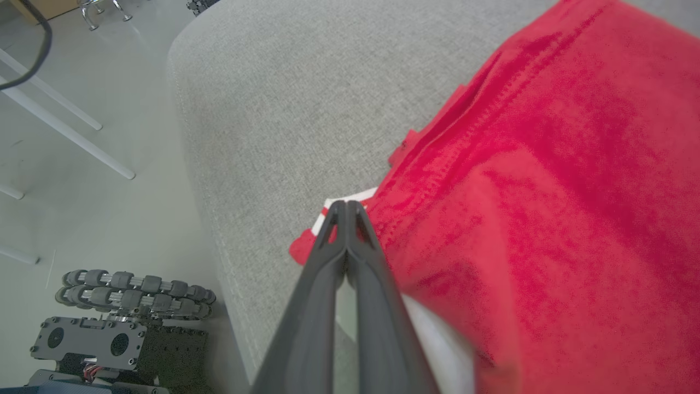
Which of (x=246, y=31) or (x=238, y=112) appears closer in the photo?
(x=238, y=112)

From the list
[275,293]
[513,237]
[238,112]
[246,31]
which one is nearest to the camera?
[513,237]

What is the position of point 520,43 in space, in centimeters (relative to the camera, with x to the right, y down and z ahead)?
(6.8, -5.9, 10.4)

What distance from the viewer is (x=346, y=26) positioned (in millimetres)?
198

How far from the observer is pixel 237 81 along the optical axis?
0.190 m

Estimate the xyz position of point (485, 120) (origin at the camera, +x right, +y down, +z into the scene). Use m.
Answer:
(0.056, -0.030, 0.108)

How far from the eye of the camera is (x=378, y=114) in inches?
5.97

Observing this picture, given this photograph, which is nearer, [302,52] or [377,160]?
[377,160]

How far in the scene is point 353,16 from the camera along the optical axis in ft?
0.669

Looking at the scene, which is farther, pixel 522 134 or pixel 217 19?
pixel 217 19

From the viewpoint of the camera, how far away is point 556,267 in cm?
8.9

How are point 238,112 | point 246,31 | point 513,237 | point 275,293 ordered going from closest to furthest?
point 513,237 < point 275,293 < point 238,112 < point 246,31

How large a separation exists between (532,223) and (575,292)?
2.8 cm

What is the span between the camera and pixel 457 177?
0.106 metres

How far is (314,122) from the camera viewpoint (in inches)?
6.28

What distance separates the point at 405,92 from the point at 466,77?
3.6cm

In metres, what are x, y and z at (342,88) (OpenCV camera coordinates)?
(-0.004, -0.065, 0.167)

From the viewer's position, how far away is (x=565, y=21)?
4.04 inches

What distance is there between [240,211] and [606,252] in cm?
15.7

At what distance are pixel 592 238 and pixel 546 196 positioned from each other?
0.019m

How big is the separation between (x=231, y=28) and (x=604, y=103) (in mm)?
260

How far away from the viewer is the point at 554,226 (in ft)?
0.290

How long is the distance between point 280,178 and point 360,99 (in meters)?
0.066
